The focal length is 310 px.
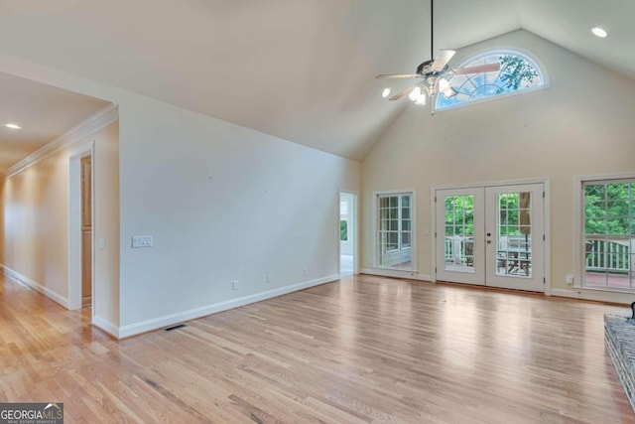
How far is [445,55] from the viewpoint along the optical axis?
3.27 meters

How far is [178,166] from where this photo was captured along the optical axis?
396 centimetres

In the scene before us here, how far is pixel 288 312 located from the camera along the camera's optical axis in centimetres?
442

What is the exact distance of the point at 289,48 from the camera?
150 inches

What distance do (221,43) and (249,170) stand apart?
6.34ft

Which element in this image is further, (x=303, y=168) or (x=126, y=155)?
(x=303, y=168)

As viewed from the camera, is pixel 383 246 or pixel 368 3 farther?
pixel 383 246

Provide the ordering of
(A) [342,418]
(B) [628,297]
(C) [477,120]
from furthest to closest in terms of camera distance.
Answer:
(C) [477,120]
(B) [628,297]
(A) [342,418]

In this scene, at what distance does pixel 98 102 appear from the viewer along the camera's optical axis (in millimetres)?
3430

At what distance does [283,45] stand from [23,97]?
286cm

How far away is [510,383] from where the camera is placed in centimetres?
247

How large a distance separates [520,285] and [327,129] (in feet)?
15.0

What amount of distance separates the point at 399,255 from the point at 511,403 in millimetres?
4931

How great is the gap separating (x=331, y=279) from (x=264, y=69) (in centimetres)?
438

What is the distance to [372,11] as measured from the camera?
4.00m

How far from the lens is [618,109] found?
4.86 metres

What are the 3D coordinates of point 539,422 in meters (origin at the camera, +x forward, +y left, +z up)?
(2.01, -1.44, -1.37)

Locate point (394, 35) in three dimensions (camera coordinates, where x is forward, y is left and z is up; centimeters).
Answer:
(466, -116, 266)

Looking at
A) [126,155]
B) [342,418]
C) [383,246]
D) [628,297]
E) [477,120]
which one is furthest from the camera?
[383,246]

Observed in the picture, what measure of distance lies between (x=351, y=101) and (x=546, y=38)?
350cm

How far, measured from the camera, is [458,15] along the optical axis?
4973 millimetres

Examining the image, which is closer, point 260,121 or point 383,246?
point 260,121

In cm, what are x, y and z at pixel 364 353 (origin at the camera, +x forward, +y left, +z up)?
(306, -47, -140)
